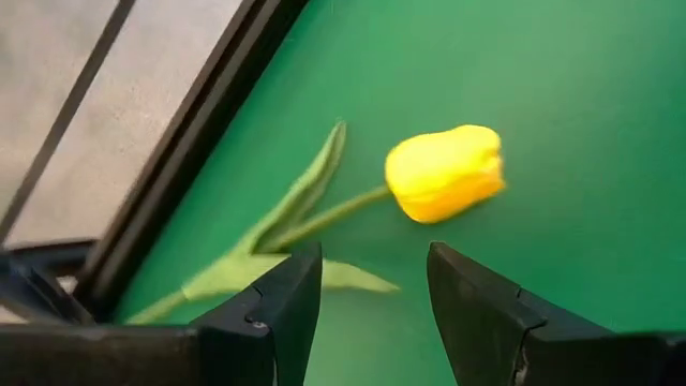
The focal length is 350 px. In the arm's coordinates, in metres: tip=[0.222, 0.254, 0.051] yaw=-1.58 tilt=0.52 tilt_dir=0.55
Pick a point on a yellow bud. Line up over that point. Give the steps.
Yellow bud: at (444, 165)
Where the gripper would land: (404, 246)
Error right in the picture ≈ 0.021 m
Error up in the picture ≈ 0.034 m
Picture right, in the arm's axes = (cos(yaw), sin(yaw)) = (cos(-1.58), sin(-1.58)) = (-0.009, -1.000)
Picture up, in the arm's axes = (-sin(yaw), cos(yaw)) = (1.000, -0.009)
Move = error right × picture right + error up × picture up = 0.021 × (-0.009, -1.000) + 0.034 × (1.000, -0.009) = (0.034, -0.021) m
New position = tip + move = (0.222, 0.254) + (0.034, -0.021) = (0.256, 0.233) m
Distance to move = √(0.034² + (-0.021)²) = 0.040 m
Lined up before moving (within 0.02 m)? 0.040 ≥ 0.02, so no
